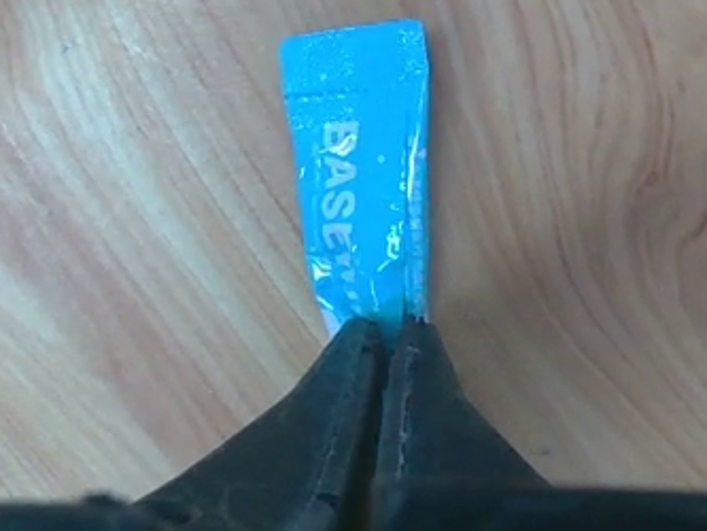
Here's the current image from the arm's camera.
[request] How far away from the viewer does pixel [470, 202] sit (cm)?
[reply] 15.4
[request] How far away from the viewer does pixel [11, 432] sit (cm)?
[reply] 15.9
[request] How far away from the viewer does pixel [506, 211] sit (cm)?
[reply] 15.5
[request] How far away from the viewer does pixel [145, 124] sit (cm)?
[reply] 15.4
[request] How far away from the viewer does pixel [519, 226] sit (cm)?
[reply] 15.5
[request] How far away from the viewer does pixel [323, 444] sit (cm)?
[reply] 9.4
